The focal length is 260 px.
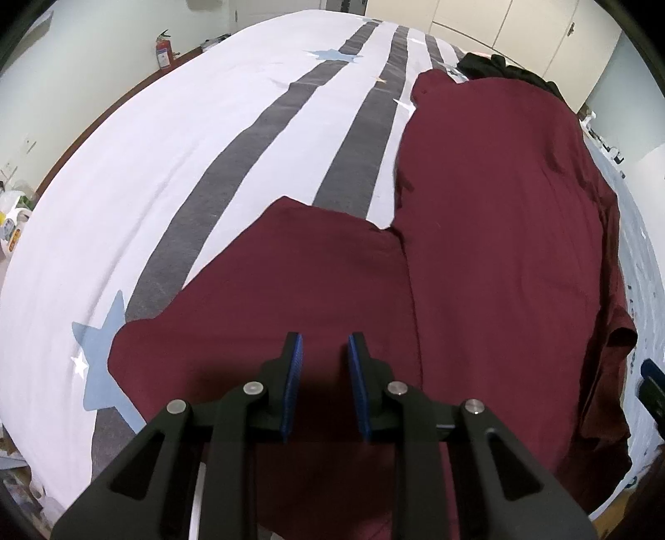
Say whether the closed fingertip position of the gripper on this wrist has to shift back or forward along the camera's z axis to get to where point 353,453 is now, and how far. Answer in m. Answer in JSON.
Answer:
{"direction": "back", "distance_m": 0.021}

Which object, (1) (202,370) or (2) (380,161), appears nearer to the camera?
(1) (202,370)

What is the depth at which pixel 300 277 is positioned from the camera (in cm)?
16.7

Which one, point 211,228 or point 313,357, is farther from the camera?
point 211,228

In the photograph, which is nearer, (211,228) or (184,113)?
(211,228)

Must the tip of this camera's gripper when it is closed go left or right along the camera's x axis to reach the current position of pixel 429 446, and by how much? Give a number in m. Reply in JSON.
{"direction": "right", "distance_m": 0.027}

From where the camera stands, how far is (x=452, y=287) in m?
0.17

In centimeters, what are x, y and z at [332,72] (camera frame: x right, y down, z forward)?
(1.1, -36.7, 36.6)

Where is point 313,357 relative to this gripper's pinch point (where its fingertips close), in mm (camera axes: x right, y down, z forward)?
(-7, 12, 5)

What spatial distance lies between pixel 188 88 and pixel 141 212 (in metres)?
0.30

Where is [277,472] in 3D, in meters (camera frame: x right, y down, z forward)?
(-0.026, 0.106, 0.104)

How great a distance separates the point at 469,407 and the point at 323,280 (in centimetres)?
11.8

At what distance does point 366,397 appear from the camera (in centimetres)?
7.8

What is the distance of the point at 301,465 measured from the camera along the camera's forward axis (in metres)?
0.11

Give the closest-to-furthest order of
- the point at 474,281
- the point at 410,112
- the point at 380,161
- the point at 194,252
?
the point at 474,281
the point at 194,252
the point at 380,161
the point at 410,112

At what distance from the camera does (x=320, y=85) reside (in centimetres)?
33.5

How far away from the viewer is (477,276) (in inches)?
6.56

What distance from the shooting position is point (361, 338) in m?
0.12

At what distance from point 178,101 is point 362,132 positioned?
31.7cm

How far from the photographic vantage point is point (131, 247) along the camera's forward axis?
20.2cm

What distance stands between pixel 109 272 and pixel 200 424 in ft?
0.74

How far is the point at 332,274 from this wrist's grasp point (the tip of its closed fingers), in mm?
52

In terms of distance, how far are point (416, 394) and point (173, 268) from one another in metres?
0.21

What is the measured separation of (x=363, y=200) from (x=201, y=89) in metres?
0.37

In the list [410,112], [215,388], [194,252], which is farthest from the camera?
[410,112]

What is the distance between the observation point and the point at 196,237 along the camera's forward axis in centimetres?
20.7

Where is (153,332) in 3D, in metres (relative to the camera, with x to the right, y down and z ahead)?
(-0.116, 0.040, 0.140)
